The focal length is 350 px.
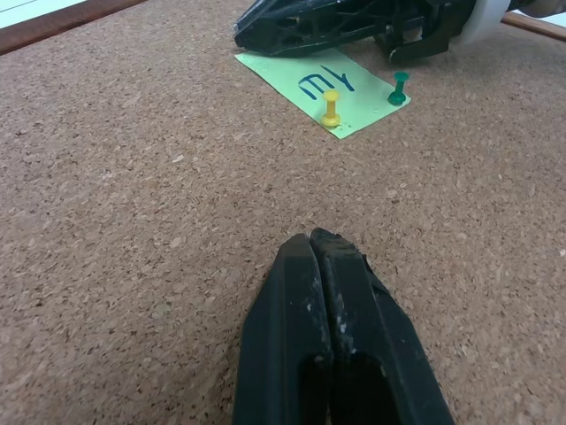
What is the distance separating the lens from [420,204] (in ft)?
0.401

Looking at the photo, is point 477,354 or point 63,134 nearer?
point 477,354

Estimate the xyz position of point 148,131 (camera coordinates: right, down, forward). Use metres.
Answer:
(-0.051, -0.033, 0.134)

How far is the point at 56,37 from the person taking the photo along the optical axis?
170mm

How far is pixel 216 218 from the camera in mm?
111

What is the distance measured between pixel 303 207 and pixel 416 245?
0.038 metres

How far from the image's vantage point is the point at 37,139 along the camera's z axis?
4.97 inches

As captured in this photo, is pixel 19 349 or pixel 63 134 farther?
pixel 63 134

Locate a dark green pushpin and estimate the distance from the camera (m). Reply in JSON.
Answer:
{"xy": [399, 88], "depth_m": 0.160}

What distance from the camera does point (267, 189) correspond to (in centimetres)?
12.1

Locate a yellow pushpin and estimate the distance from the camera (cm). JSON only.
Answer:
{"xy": [332, 108], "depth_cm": 14.0}

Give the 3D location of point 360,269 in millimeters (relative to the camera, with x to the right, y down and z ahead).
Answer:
(17, 12, 76)

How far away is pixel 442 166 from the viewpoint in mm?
136

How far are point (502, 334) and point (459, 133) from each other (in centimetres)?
9.0

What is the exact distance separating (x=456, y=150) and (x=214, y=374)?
12.5cm

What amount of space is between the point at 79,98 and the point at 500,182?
0.563ft

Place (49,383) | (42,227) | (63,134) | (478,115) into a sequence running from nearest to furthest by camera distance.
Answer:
1. (49,383)
2. (42,227)
3. (63,134)
4. (478,115)

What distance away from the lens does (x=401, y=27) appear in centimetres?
16.0

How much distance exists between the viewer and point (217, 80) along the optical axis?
159 millimetres
